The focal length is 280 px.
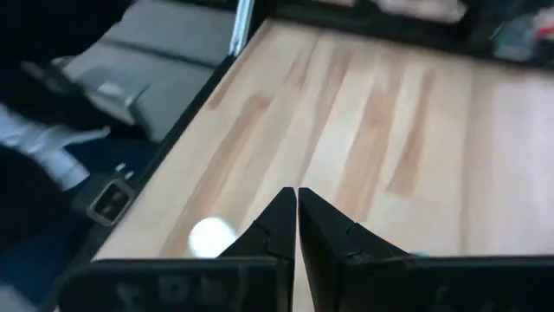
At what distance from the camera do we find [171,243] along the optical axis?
0.328 metres

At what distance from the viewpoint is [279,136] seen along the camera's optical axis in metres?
0.403

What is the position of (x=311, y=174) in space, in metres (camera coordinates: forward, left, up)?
(0.367, -0.047, -0.026)

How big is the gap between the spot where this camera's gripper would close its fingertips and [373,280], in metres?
0.066

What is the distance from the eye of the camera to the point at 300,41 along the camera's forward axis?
516 mm

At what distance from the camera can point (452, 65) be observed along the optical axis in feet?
1.503

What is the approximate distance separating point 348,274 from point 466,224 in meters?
0.341

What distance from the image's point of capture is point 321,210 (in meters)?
0.084

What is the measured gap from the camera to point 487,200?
1.094 ft

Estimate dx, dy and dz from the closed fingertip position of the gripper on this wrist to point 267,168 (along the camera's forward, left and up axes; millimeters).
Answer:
(266, 20, 0)

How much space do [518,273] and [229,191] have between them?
1.109 ft

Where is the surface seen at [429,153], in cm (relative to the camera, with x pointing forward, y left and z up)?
(37.3, -20.5, 0.1)

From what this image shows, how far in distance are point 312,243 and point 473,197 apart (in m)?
0.345

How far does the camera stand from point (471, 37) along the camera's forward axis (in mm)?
441

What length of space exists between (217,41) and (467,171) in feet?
1.564

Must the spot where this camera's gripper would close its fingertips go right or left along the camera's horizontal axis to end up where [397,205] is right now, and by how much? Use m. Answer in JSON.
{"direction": "right", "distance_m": 0.136}

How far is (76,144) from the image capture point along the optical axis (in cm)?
79.2

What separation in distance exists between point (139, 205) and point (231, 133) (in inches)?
6.08

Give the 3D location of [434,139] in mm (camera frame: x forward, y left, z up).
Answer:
(385, -218, 21)

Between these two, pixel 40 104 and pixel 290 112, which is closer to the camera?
pixel 290 112

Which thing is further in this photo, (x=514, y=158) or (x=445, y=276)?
(x=514, y=158)

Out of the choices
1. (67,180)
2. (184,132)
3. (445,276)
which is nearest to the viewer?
(445,276)

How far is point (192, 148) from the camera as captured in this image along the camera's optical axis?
40.0 cm

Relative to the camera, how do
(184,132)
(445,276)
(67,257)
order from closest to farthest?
(445,276) → (67,257) → (184,132)

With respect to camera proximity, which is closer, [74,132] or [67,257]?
[67,257]

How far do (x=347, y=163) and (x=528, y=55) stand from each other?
34.2 cm

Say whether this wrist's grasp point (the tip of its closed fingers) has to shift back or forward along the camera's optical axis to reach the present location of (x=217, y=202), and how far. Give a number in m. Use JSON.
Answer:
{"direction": "forward", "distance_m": 0.244}
